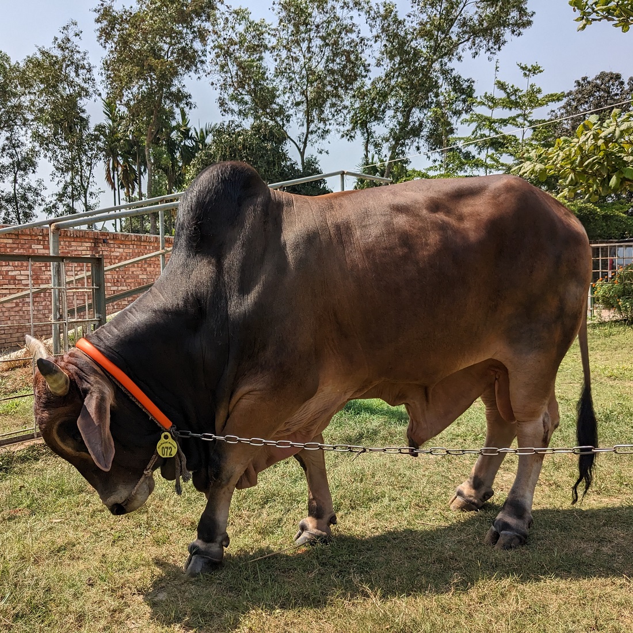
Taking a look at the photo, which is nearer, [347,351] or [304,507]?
[347,351]

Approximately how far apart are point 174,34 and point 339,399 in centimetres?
2037

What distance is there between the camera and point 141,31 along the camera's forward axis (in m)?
19.7

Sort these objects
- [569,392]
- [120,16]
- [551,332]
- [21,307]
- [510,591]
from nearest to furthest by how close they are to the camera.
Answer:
[510,591], [551,332], [569,392], [21,307], [120,16]

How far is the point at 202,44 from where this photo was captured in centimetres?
2081

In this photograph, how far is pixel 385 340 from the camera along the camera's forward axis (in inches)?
123

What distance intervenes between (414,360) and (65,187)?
2865 centimetres

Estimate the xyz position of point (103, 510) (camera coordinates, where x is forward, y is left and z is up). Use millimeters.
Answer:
(3734, 1410, -1284)

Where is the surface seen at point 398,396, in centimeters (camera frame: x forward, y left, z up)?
(353, -51, -50)

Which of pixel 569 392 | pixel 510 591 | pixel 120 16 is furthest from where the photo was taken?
pixel 120 16

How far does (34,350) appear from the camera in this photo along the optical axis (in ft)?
9.61

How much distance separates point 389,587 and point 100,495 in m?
1.54

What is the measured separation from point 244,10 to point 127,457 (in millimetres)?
21872

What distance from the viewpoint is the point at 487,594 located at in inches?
107

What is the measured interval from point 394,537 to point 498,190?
2.17 meters

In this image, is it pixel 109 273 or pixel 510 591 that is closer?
pixel 510 591

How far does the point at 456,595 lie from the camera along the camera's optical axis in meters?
2.71

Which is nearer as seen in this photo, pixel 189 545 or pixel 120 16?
pixel 189 545

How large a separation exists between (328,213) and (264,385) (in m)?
1.05

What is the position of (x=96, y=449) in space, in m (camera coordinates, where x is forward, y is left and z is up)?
(2.52, 0.98, -0.59)

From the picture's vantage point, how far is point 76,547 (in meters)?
3.22

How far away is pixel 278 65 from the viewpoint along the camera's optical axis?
21.8 m

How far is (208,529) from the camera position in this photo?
2984 mm
